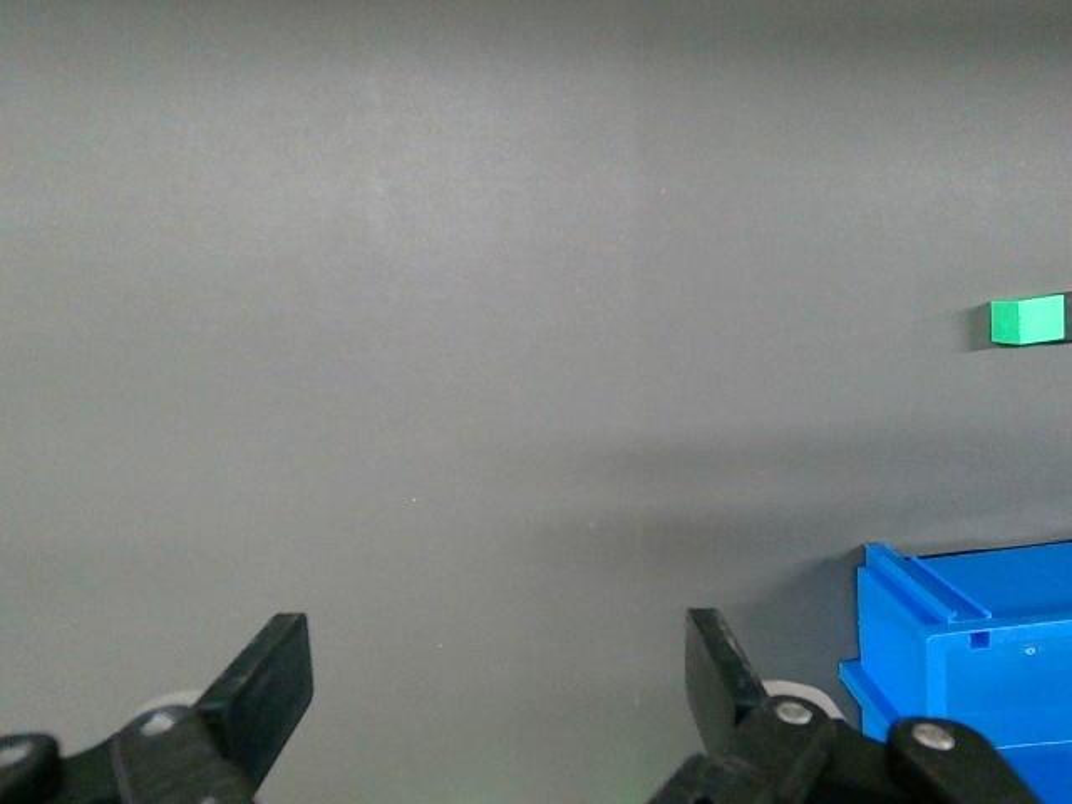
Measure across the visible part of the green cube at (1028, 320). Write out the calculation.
True span: about 3.6 cm
Edges: (1026, 299), (1031, 344)
Span in pixels = sqrt((1031 - 1026)^2 + (344 - 299)^2) = 45 px
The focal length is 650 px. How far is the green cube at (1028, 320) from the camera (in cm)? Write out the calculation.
Distance = focal length * true span / span in pixels = 650 * 3.6 / 45 = 52.0 cm
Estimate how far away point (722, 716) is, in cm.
12.0
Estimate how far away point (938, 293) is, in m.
0.539
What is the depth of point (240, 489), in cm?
58.1
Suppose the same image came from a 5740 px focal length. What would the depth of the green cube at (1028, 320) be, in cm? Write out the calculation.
Distance = focal length * true span / span in pixels = 5740 * 3.6 / 45 = 459.2 cm
